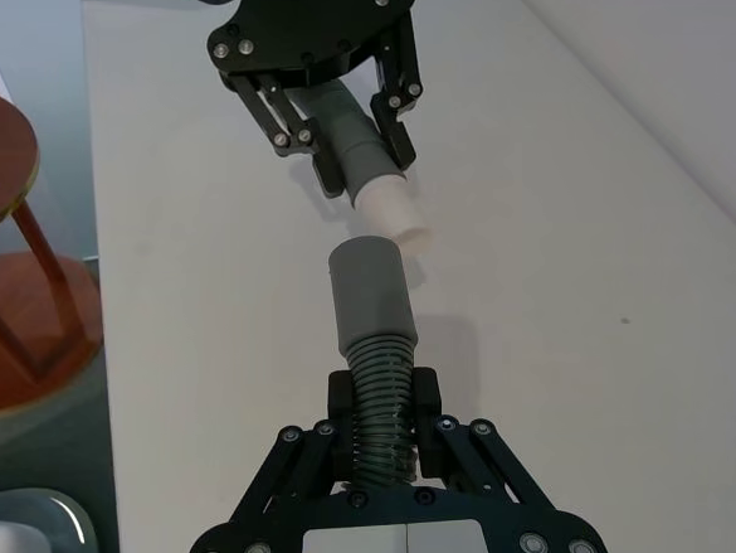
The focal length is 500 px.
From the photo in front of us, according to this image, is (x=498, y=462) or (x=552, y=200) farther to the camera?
(x=552, y=200)

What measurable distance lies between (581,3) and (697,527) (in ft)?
1.616

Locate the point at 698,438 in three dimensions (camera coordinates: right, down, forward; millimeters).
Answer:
(210, 103, 312)

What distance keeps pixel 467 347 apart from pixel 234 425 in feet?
0.513

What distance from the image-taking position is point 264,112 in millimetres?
208

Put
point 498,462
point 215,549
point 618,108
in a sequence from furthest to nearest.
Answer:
point 618,108 > point 498,462 > point 215,549

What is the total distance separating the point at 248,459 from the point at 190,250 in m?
0.150

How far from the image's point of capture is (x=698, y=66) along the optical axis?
1.442 ft

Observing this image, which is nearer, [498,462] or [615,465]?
[498,462]

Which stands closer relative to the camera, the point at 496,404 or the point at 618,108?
the point at 496,404

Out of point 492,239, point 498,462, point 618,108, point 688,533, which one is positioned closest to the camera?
point 498,462

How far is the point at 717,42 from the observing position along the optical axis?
0.421 m

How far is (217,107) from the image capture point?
0.417 metres

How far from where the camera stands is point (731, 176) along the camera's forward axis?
16.69 inches

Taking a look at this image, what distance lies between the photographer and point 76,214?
1150 millimetres

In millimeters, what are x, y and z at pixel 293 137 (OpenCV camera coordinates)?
(-32, -59, 211)

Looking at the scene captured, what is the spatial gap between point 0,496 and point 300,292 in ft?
2.576

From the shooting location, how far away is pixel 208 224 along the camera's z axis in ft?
1.140

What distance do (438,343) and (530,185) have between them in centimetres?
16.5

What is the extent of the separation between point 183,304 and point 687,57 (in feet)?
1.567

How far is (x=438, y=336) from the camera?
13.09 inches

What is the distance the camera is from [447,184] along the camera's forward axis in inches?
15.84

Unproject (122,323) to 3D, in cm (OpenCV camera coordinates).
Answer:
(-14.6, 2.8, 29.0)
